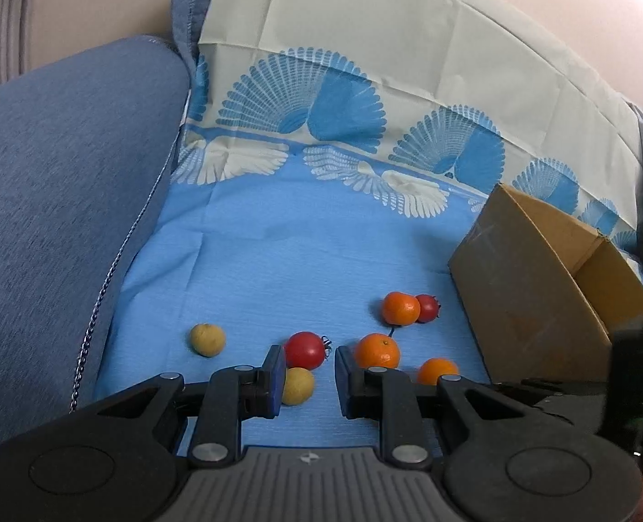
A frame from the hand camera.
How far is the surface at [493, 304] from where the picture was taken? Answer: around 33.3 cm
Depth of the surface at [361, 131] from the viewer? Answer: around 54.1 cm
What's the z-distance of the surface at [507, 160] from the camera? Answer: around 62.1 cm
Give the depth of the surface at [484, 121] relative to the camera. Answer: around 56.6 cm
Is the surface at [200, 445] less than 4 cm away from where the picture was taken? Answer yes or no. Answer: no
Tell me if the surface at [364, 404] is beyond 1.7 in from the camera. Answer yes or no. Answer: yes
